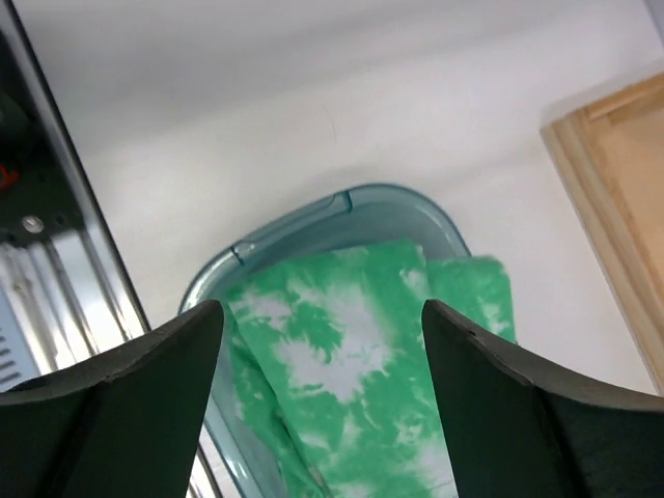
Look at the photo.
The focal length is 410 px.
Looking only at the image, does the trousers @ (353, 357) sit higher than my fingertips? No.
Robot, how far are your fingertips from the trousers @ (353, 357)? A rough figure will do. I estimate 201 mm.
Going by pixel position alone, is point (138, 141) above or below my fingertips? Point (138, 141) appears above the fingertips in the picture.
